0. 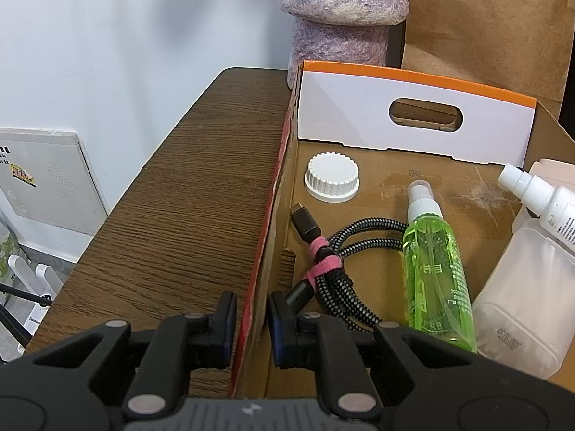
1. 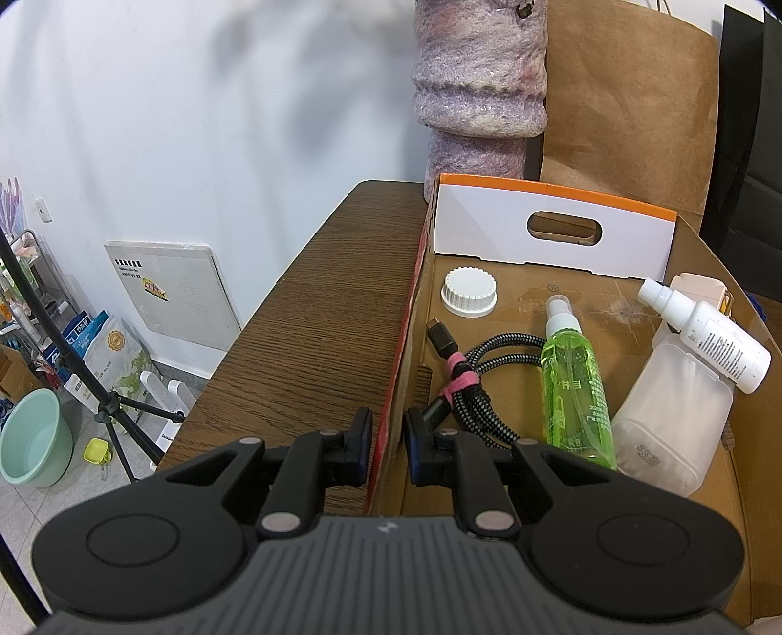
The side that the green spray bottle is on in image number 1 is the right.
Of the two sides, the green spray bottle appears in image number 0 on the right.
